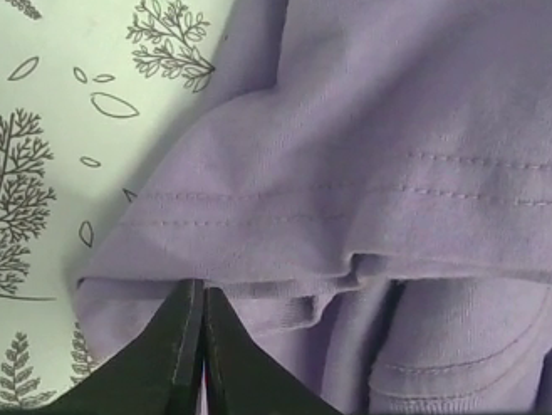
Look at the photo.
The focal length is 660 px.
the point at (x=7, y=47) camera distance ... 13.0 centimeters
camera distance difference the point at (x=66, y=293) vs the point at (x=277, y=404) ... 7.7 centimeters
distance camera to the point at (x=408, y=29) ... 13.1 centimeters
